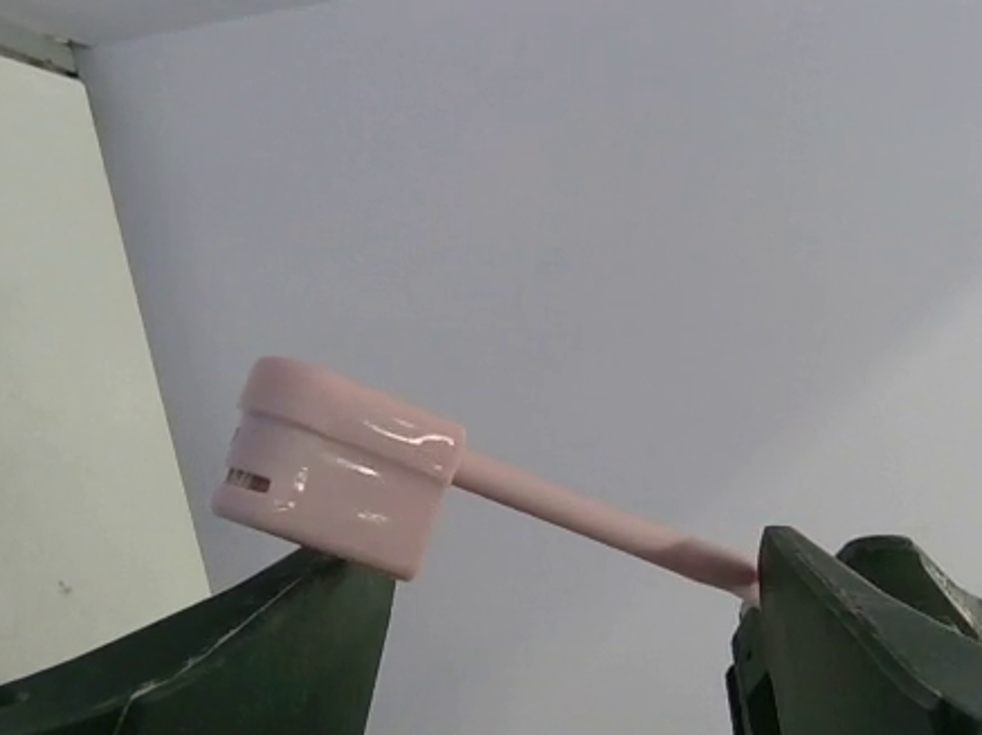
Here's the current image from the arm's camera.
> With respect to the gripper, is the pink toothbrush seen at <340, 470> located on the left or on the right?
I'm going with left.
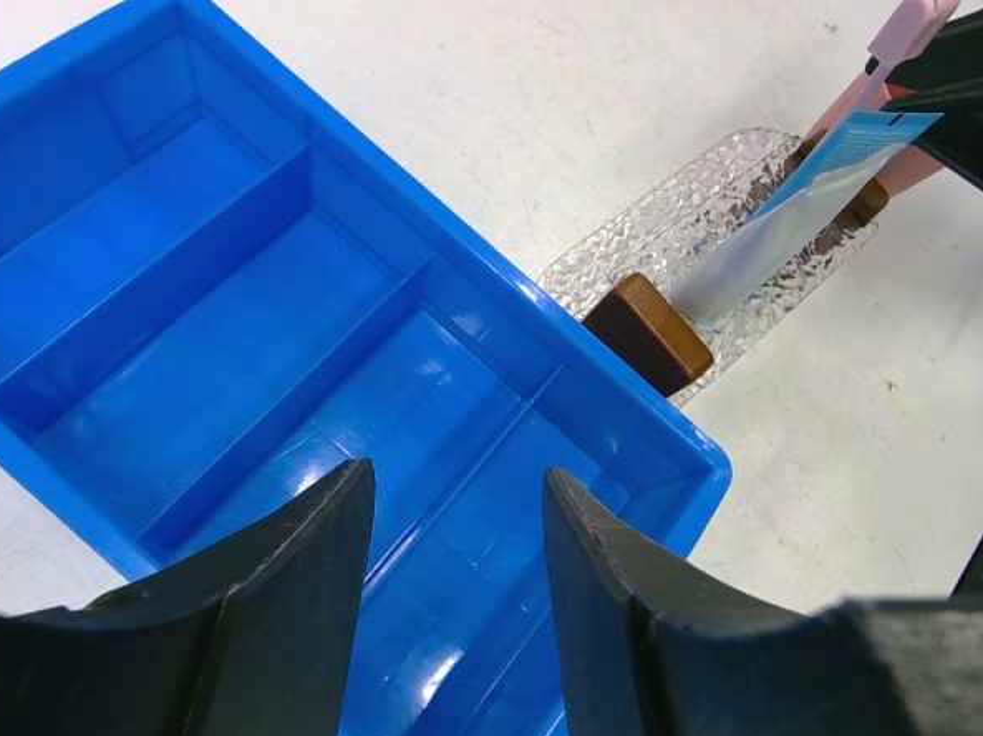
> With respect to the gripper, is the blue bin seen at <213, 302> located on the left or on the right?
I'm going with left.
